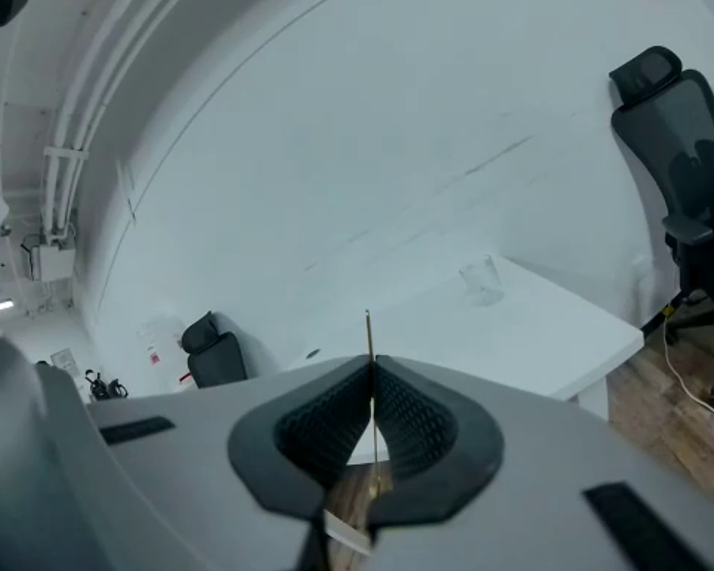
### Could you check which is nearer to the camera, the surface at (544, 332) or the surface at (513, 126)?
The surface at (544, 332)

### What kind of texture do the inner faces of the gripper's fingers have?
They are covered in a grid-like pattern of small bumps or dimples.

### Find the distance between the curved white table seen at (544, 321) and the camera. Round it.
31 centimeters

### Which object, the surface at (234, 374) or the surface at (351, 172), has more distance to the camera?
The surface at (234, 374)

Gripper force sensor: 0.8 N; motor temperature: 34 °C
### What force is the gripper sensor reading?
The gripper force sensor reads 0.8 N.

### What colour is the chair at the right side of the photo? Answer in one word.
Black

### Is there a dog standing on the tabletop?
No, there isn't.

